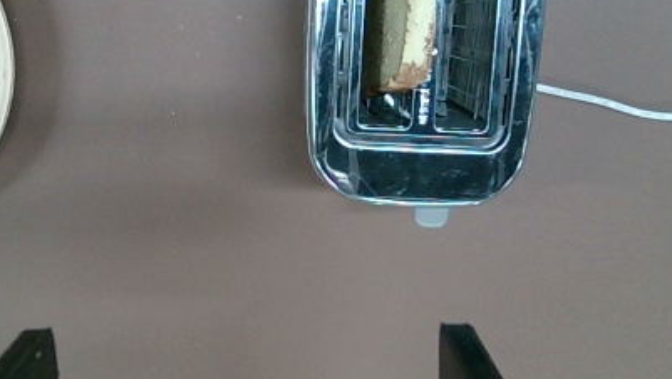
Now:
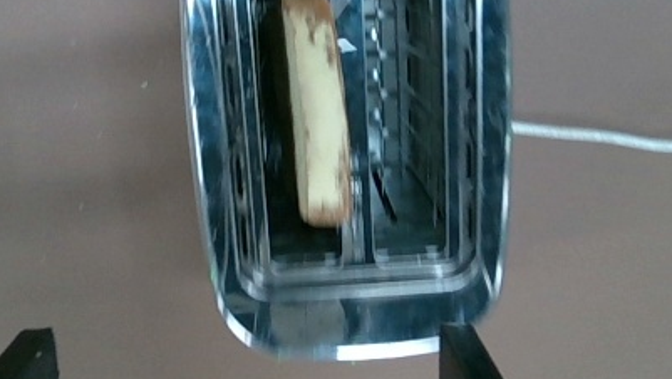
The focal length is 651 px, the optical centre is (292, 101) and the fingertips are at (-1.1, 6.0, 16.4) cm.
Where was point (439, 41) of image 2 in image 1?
out of view
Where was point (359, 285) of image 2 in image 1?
[421, 144]
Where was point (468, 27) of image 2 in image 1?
out of view
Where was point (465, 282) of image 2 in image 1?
[498, 153]
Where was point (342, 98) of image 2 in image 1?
out of view
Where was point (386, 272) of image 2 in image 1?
[441, 137]
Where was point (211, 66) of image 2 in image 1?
out of view
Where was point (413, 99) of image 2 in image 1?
[459, 34]
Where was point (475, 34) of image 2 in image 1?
out of view
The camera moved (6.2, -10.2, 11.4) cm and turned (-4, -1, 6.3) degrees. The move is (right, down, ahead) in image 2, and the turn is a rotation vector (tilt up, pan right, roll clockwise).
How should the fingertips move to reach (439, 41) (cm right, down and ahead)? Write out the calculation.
Same point in image 1: out of view, so can't triangulate
Depth by eye ≈ 31.2 cm
Right of the camera = (x - centre x) * depth / focal length = (439 - 292) * 31.2 / 651 = 7.0 cm
Down from the camera = (y - centre y) * depth / focal length = (41 - 101) * 31.2 / 651 = -2.9 cm
From the fingertips = (right, down, depth) - fingertips = (7.0, -2.9, 31.2) - (-1.1, 6.0, 16.4) = (8.1, -8.9, 14.8) cm
If I closed now, would that point be between the fingertips? no
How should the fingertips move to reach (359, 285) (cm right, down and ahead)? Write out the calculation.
Same point in image 1: (421, 144)
Lens distortion: small
With the camera's turn undone = (421, 144) rotated by (4, 1, -6.3) degrees = (434, 84)
Shift in y = 84 - 285 = -201 px
Pixels from centre = 84 - 101 = -17 px
Depth = (focal length * move down - pixels from centre * move ahead) / shift = (651 * (-10.2) - (-17) * 11.4) / (-201) = (-6640.2 - (-193.8)) / (-201) = -6446.4 / (-201) = 32.1 cm
Right of the camera = (x - centre x) * depth / focal length = (359 - 292) * 32.1 / 651 = 3.3 cm
Down from the camera = (y - centre y) * depth / focal length = (285 - 101) * 32.1 / 651 = 9.1 cm
From the fingertips = (right, down, depth) - fingertips = (3.3, 9.1, 32.1) - (-1.1, 6.0, 16.4) = (4.4, 3.1, 15.7) cm
If I closed now, would that point be between the fingertips? no
